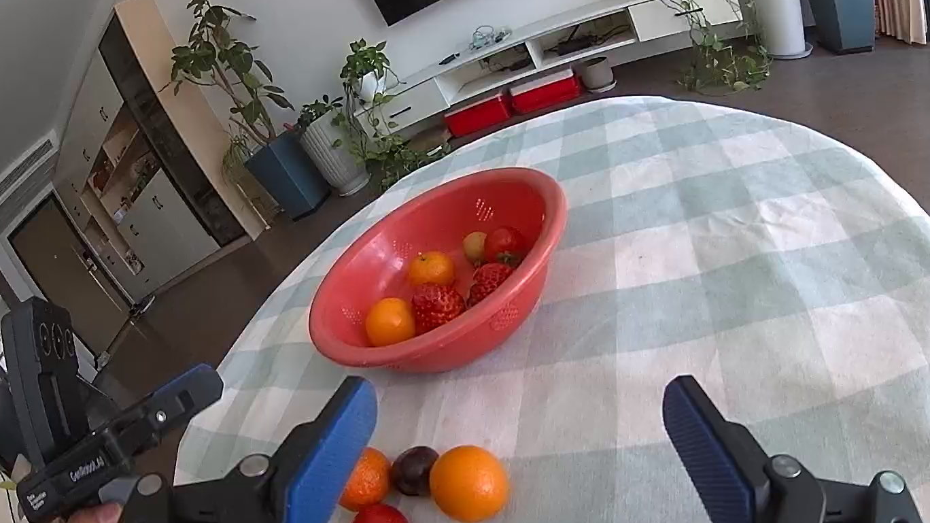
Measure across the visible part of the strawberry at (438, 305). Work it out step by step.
Real size ≈ 3.5 cm
Opposite edges: (413, 310), (464, 301)
Size in the image = √((464 - 413)² + (310 - 301)²) = 52 px
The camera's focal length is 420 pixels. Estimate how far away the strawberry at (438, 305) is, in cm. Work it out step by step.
Distance from the camera = focal length × real size / size in the image = 420 × 3.5 / 52 = 28.3 cm
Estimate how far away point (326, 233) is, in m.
2.020
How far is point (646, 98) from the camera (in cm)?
47.7
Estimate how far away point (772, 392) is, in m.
0.158
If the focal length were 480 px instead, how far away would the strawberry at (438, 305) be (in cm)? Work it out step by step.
Distance from the camera = focal length × real size / size in the image = 480 × 3.5 / 52 = 32.3 cm
